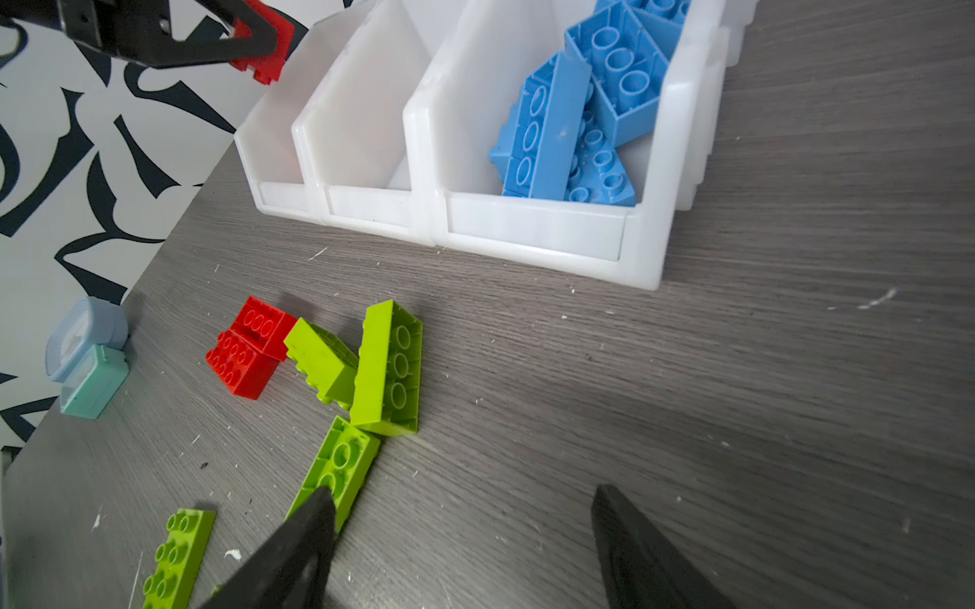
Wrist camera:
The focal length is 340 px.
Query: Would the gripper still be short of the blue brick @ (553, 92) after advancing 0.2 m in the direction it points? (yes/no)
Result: no
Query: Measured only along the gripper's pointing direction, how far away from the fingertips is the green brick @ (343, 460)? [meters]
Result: I'd say 0.075 m.
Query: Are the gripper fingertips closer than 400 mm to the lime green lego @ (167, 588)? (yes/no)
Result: yes
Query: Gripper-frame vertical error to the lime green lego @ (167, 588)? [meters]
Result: The gripper should go 0.151 m down.
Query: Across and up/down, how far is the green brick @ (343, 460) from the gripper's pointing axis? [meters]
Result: Move the gripper 0.067 m to the left and 0.071 m down.
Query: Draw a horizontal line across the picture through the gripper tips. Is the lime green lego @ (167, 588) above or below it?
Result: The lime green lego @ (167, 588) appears below the gripper tips in the picture.
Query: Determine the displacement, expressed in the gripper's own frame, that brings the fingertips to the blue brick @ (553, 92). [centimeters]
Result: The hand-frame displacement from the fingertips to the blue brick @ (553, 92) is 4.2 cm to the right, 9.9 cm up and 11.8 cm forward.
